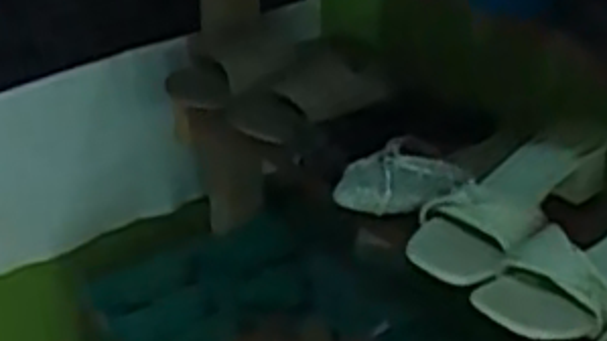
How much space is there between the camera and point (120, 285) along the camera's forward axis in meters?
1.315

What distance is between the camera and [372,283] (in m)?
1.255

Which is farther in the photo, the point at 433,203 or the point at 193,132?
the point at 193,132

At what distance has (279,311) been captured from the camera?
1.237 m

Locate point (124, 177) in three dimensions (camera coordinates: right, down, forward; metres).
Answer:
(-0.198, 0.008, 1.293)

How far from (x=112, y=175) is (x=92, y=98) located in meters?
0.114

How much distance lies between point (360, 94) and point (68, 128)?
0.997 ft

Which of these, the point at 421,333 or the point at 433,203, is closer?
the point at 433,203

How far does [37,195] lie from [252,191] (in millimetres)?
254

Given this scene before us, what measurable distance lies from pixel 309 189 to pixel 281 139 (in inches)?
8.36

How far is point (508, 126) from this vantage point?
1118 mm

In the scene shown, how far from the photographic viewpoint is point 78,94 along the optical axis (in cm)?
119.3

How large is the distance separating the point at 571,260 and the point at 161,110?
19.70 inches

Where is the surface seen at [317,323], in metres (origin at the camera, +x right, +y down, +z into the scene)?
(0.015, 0.161, 1.231)

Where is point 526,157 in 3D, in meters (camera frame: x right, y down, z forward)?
(0.190, -0.011, 1.022)

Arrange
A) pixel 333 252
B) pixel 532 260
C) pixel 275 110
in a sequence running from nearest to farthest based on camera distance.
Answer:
pixel 532 260
pixel 275 110
pixel 333 252

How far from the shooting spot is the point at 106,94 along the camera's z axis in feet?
3.946

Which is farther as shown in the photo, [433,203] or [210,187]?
[210,187]

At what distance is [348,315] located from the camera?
1.229 meters

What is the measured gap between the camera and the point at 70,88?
118.8cm

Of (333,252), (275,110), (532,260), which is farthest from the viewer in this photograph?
(333,252)

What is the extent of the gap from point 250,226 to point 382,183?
39.1 cm

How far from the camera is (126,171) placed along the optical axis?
4.212ft
